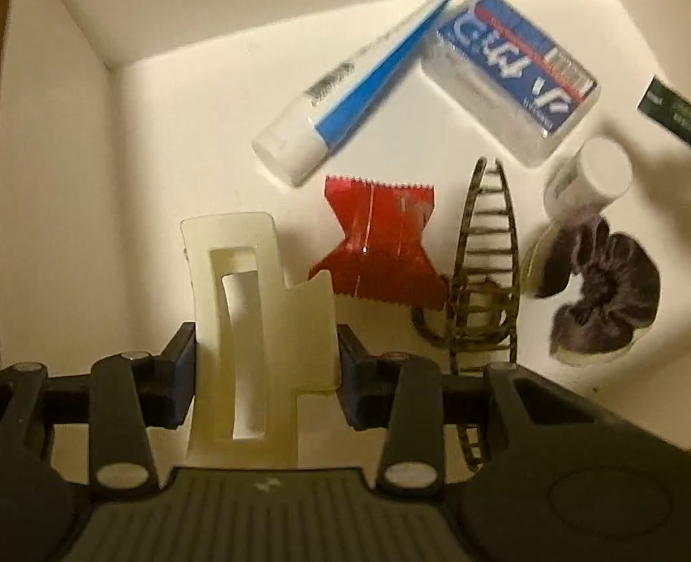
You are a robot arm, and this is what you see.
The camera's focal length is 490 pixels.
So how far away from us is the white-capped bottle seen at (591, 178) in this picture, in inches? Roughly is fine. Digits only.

7

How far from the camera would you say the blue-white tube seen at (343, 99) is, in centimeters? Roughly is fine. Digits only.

20

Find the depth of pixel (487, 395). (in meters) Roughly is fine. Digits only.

0.10

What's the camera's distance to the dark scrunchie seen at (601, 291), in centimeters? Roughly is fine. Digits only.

20

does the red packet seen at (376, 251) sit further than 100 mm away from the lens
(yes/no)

yes

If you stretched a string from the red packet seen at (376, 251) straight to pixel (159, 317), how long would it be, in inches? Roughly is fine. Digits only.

4

